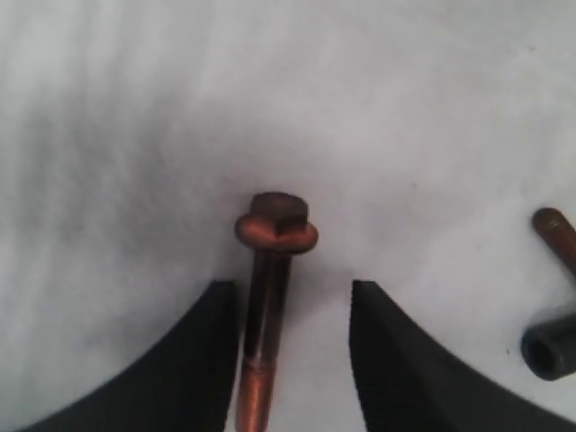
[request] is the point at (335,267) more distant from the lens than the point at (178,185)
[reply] Yes.
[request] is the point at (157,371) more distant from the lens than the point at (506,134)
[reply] No.
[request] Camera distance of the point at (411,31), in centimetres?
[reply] About 11.4 centimeters.
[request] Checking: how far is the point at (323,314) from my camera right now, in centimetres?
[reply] About 13.1 centimeters.
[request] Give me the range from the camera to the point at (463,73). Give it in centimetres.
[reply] About 12.2 centimeters.
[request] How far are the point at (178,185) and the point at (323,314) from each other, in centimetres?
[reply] About 5.8 centimeters.
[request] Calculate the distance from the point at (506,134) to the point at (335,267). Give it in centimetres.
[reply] About 6.4 centimeters.
